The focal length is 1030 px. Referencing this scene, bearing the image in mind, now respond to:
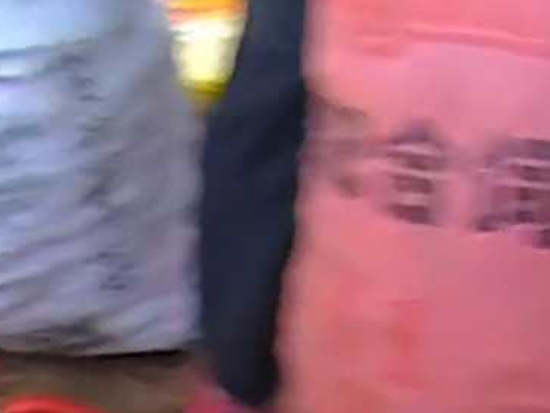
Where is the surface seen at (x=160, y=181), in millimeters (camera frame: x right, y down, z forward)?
(-108, -23, 969)

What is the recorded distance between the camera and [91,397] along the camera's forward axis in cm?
113.8

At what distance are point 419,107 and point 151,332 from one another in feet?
1.69

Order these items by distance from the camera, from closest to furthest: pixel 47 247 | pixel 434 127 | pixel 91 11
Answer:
pixel 434 127 → pixel 91 11 → pixel 47 247

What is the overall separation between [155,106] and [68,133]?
10.4 cm

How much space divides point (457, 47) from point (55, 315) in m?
0.59

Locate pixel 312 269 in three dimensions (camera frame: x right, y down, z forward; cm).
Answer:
(2.8, 4.7, 78.2)

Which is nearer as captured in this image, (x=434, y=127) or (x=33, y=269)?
(x=434, y=127)

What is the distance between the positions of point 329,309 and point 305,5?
223 mm

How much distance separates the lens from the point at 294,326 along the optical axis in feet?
2.67

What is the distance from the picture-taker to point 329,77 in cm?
71.0

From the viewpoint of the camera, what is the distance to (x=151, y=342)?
1.07 m

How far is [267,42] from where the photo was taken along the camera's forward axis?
0.80 metres

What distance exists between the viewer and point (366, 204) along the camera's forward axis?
704 millimetres

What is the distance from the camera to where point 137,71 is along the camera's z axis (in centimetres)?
97.1

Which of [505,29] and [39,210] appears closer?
[505,29]

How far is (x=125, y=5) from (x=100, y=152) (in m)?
0.14

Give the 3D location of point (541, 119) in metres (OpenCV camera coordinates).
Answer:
(0.152, -0.050, 0.600)

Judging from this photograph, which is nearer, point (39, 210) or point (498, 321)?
point (498, 321)

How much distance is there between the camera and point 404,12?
0.65m

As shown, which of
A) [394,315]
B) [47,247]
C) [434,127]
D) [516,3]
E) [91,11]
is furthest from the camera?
[47,247]

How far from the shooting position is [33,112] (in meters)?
0.92

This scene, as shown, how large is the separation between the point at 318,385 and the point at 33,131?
350mm
